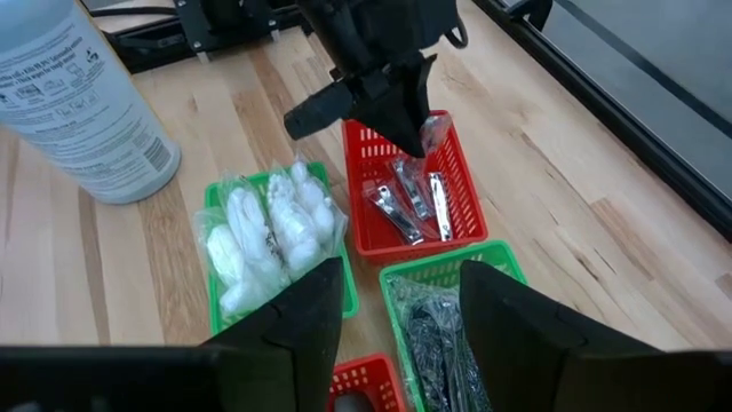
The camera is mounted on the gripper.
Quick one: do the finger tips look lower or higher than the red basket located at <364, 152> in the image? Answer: lower
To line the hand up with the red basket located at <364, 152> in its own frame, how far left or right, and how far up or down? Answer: left 1.4 cm, down 3.3 cm
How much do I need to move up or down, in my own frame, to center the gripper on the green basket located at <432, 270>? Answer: down 10.3 cm
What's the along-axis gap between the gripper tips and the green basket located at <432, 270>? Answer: 17.7 cm
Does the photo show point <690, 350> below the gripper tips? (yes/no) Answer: yes
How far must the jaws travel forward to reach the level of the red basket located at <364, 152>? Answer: 31.5 cm
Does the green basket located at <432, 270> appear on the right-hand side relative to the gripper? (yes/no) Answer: yes
